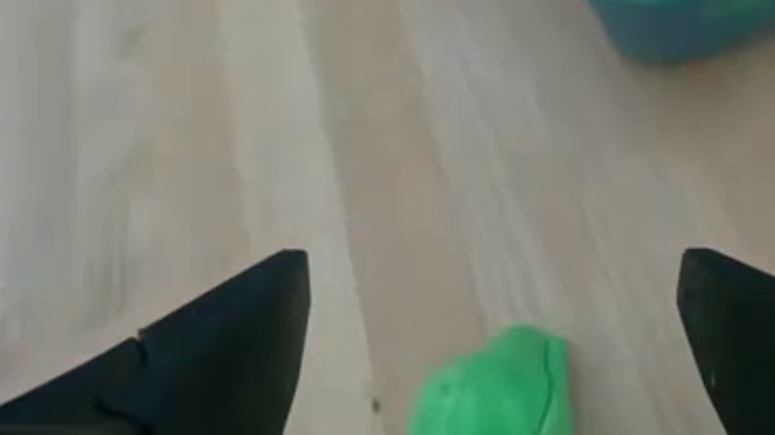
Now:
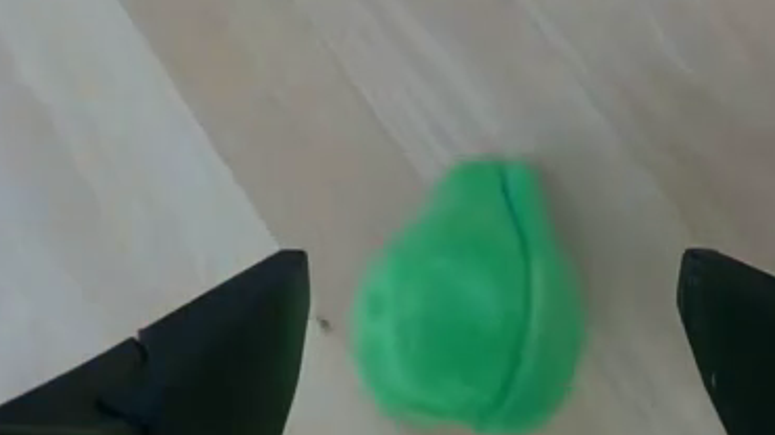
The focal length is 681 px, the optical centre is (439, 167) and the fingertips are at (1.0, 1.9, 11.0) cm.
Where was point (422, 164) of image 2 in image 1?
[491, 321]
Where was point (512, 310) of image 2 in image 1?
[529, 426]
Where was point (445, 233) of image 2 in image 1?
[494, 366]
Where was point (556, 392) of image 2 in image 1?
out of view
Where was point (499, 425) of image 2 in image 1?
out of view
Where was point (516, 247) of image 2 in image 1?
[544, 389]
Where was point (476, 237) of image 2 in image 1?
[517, 375]
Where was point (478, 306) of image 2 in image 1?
[509, 416]
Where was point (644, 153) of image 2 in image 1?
[645, 367]
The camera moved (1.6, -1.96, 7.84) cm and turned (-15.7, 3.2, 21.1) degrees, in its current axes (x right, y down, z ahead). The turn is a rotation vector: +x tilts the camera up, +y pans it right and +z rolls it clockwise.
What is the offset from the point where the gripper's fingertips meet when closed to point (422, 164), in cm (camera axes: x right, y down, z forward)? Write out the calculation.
Same point in image 1: (491, 321)
Lens distortion: small
Without the rotation = (491, 321) rotated by (15.7, -3.2, -21.1) degrees = (470, 114)
Disparity in y = 114 - 164 = -50 px
Pixels from centre = 114 - 167 = -53 px
Depth = (focal length · move down - pixels from centre · move ahead) / disparity = (681 · (-1.96) - (-53) · 7.84) / (-50) = (-1334.76 - (-415.52)) / (-50) = -919.24 / (-50) = 18.4 cm
Right of the camera = (x - centre x) · depth / focal length = (422 - 439) · 18.4 / 681 = -0.5 cm
Down from the camera = (y - centre y) · depth / focal length = (164 - 167) · 18.4 / 681 = -0.1 cm
Offset = (right, down, depth) - fingertips = (-0.5, -0.1, 18.4) - (1.0, 1.9, 11.0) = (-1.5, -2.0, 7.4) cm
Between the fingers? no
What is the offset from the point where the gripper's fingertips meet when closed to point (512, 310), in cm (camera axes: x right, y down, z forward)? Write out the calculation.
Same point in image 1: (529, 426)
Lens distortion: small
Without the rotation = (529, 426) rotated by (15.7, -3.2, -21.1) degrees = (536, 192)
Disparity in y = 192 - 310 = -118 px
Pixels from centre = 192 - 167 = 25 px
Depth = (focal length · move down - pixels from centre · move ahead) / disparity = (681 · (-1.96) - 25 · 7.84) / (-118) = (-1334.76 - 196) / (-118) = -1530.76 / (-118) = 13.0 cm
Right of the camera = (x - centre x) · depth / focal length = (512 - 439) · 13.0 / 681 = 1.4 cm
Down from the camera = (y - centre y) · depth / focal length = (310 - 167) · 13.0 / 681 = 2.7 cm
Offset = (right, down, depth) - fingertips = (1.4, 2.7, 13.0) - (1.0, 1.9, 11.0) = (0.4, 0.8, 2.0) cm
Between the fingers? no
